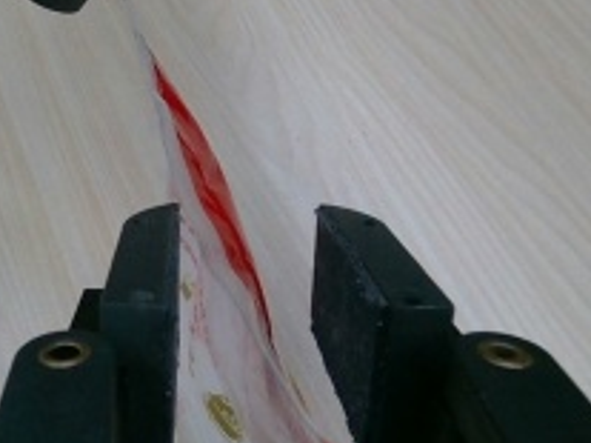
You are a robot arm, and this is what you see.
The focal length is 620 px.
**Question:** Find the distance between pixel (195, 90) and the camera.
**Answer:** 35.4cm

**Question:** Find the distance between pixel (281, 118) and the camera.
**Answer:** 35.4cm

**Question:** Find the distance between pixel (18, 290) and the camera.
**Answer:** 29.3cm

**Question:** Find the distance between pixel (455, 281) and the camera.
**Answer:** 33.2cm

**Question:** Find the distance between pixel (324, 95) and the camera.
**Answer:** 36.5cm

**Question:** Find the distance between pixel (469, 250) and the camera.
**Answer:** 34.0cm

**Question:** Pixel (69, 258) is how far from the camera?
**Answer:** 30.3cm

